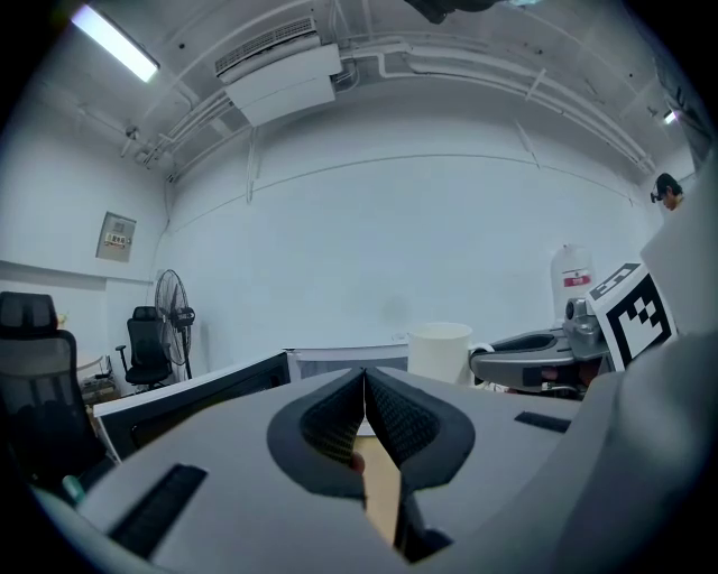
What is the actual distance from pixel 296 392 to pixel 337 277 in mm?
995

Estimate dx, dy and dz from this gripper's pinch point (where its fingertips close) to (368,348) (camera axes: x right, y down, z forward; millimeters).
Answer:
(9, 81, 240)

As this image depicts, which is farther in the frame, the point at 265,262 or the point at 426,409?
the point at 265,262

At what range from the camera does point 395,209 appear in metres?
1.039

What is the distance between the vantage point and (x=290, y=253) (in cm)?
112.2

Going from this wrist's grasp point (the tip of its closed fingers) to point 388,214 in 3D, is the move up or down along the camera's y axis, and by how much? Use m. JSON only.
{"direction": "up", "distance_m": 0.513}

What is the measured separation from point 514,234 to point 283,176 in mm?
1820

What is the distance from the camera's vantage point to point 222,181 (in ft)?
4.293

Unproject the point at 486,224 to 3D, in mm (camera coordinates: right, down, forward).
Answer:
(832, -403, 936)

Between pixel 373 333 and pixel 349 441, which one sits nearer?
pixel 349 441

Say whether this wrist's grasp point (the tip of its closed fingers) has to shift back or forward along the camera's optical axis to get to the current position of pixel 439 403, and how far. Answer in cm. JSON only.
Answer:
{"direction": "back", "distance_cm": 4.9}

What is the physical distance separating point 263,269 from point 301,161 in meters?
0.954

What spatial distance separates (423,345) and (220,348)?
5.567 ft

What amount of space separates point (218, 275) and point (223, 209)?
0.646m

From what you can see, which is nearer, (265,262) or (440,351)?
(440,351)

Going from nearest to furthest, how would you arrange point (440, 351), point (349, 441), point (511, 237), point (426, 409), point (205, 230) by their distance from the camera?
point (426, 409)
point (349, 441)
point (440, 351)
point (511, 237)
point (205, 230)

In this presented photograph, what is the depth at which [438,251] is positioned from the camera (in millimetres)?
973

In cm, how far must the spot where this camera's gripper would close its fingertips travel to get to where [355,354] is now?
26.2

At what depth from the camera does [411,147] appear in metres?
1.068

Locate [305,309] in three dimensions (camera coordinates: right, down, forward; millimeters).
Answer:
(-359, 161, 1070)

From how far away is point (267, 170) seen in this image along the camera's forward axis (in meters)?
1.248

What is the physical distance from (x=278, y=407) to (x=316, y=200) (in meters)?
1.296

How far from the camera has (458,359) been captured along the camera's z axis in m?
0.160

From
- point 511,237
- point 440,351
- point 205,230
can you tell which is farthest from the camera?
point 205,230

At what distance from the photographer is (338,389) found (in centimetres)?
7.9

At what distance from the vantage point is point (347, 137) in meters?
1.164

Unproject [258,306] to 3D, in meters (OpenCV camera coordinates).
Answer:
(-0.749, 0.156, 1.129)
